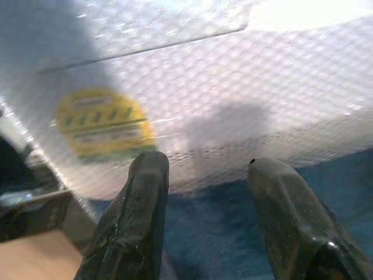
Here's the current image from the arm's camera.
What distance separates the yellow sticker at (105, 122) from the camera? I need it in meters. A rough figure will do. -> 0.21 m
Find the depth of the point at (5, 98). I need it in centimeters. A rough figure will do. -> 19 cm
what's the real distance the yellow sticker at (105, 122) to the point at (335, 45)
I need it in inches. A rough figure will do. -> 8 in
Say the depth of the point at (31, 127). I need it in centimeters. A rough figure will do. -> 21 cm
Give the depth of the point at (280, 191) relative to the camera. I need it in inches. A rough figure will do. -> 3 in
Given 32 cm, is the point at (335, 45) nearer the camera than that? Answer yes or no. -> Yes
